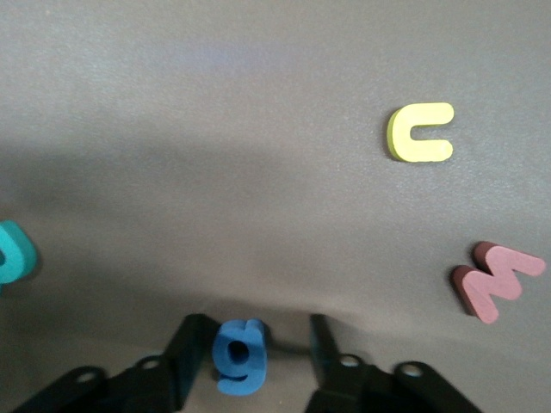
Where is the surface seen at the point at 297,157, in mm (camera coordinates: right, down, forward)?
(9, -22, 143)

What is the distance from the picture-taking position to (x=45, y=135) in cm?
14.5

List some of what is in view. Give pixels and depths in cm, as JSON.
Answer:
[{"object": "yellow letter", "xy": [401, 134], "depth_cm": 13.3}]

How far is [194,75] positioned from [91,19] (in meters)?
0.048

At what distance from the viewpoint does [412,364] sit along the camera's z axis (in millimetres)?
108

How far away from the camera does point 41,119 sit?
0.144 meters

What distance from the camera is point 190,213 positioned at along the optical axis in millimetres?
147

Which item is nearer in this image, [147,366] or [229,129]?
[147,366]

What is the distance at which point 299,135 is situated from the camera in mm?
142

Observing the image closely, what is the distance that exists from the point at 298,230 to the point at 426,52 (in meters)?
0.091

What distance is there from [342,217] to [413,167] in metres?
0.037

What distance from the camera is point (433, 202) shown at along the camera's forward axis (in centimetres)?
14.4

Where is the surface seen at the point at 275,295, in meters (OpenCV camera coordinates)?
(-0.001, 0.040, 0.151)

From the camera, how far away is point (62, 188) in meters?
0.148

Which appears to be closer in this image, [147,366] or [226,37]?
[147,366]

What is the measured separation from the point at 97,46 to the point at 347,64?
0.345 feet

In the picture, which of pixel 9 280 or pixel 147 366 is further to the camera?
pixel 9 280

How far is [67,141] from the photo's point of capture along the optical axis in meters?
0.145
